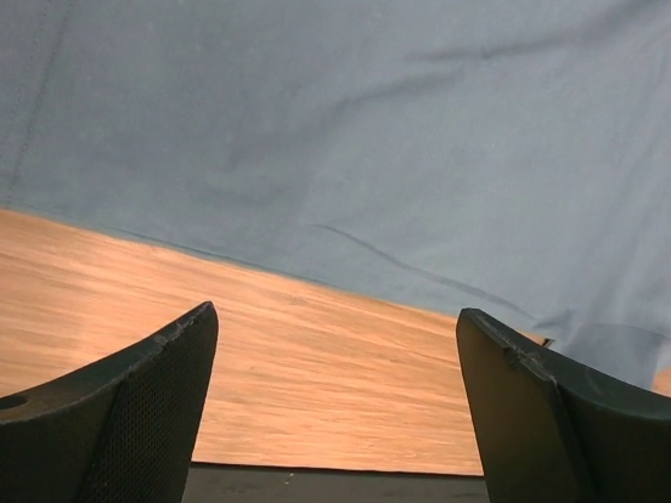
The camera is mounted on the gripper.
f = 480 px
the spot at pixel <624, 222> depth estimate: 0.378m
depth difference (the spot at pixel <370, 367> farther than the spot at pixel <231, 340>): 0.052m
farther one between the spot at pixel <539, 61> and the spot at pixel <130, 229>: the spot at pixel <539, 61>
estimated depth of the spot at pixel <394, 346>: 0.317m
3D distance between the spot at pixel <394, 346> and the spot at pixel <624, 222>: 0.223m
